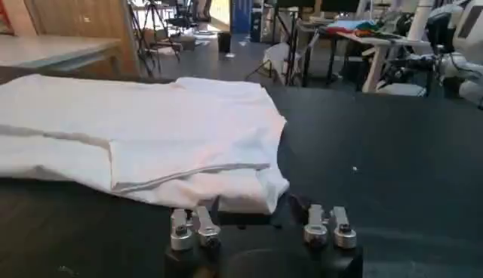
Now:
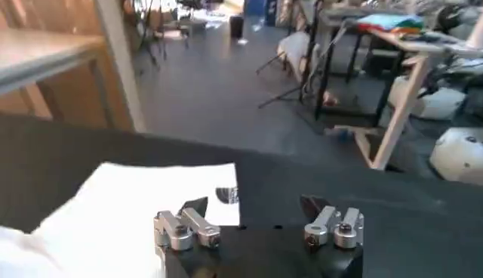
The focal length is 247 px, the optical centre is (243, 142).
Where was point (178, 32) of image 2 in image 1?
[170, 49]
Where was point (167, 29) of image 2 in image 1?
[160, 46]
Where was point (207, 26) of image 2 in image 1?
[196, 43]
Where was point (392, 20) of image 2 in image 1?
[354, 23]
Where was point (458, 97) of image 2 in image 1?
[418, 89]
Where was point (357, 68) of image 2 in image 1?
[335, 73]
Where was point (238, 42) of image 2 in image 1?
[226, 56]
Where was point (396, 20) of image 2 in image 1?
[357, 23]
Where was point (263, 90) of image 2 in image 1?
hidden
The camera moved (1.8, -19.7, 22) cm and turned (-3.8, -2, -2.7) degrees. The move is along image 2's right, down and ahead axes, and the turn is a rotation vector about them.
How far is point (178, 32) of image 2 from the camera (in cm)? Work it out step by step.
Match in image 1: (170, 49)
Lens distortion: small
Without the rotation = (170, 49) rotated by (3.8, 2, 2.7) degrees = (182, 28)
Parallax in x = 182 − 178 = 4 px, too small to triangulate
Depth ≈ 479.0 cm
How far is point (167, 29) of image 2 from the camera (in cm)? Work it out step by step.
Match in image 1: (160, 46)
Lens distortion: small
Without the rotation = (160, 46) rotated by (3.8, 2, 2.7) degrees = (172, 24)
Parallax in x = 172 − 167 = 5 px, too small to triangulate
Depth ≈ 476.2 cm
